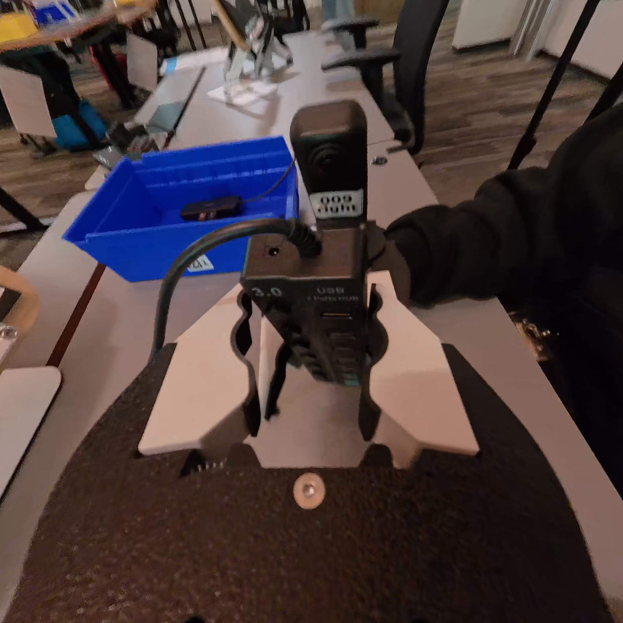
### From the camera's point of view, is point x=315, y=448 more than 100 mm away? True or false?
True.

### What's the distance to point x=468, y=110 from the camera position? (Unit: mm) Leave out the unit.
2197

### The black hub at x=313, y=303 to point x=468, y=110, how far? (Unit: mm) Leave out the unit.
2989

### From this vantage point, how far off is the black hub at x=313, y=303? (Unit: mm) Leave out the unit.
106

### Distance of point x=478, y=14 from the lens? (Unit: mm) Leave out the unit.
2731

